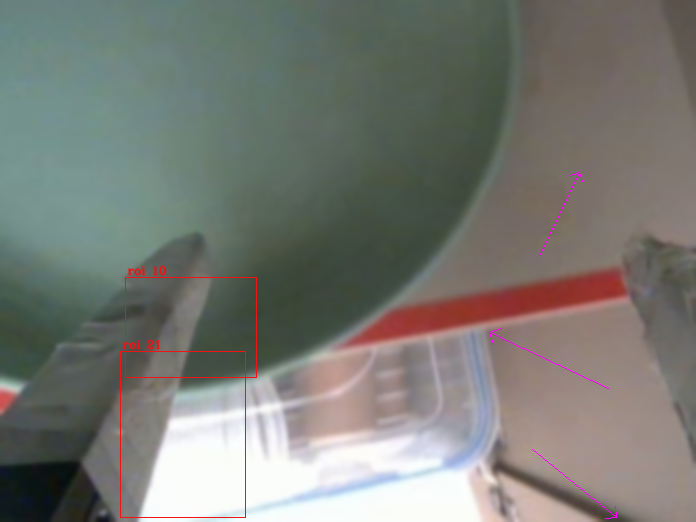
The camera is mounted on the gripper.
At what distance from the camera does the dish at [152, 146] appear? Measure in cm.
18.2
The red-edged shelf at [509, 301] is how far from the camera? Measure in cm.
17.5
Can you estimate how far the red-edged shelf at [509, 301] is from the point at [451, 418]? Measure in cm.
19.8
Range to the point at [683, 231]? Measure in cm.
18.0
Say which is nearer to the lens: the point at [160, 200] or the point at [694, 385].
point at [694, 385]
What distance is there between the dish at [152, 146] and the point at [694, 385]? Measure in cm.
15.8
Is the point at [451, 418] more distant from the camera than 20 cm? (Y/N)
Y
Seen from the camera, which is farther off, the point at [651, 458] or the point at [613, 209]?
point at [651, 458]
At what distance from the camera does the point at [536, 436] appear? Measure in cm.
37.5
